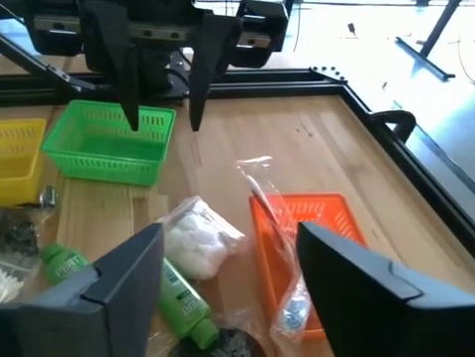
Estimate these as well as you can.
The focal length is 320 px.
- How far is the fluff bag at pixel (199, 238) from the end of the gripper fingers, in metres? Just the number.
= 0.245
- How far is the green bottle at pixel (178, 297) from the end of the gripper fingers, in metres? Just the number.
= 0.214
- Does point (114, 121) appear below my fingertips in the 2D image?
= no
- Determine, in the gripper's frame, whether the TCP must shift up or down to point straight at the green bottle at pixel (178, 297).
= down
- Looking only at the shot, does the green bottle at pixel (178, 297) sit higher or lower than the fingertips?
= lower
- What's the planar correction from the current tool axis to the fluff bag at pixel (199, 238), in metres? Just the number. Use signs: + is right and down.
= [-0.017, 0.129]
